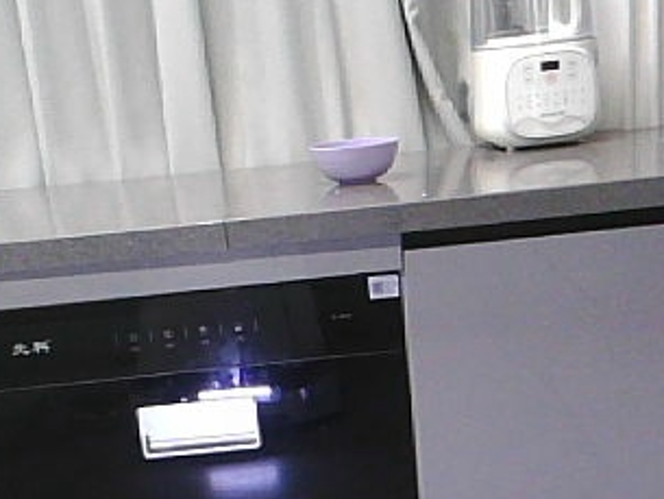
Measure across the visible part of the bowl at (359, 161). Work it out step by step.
Real size ≈ 11.5 cm
Endpoints: (314, 161), (392, 161)
Apparent size = 392 - 314 = 78 px
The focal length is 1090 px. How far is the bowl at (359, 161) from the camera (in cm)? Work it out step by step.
Depth = focal length · real size / apparent size = 1090 · 11.5 / 78 = 160.7 cm
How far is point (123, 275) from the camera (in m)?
1.437
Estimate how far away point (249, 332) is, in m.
1.471
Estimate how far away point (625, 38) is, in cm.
195.1
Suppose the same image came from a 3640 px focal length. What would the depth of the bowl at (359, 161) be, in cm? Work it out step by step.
Depth = focal length · real size / apparent size = 3640 · 11.5 / 78 = 536.7 cm
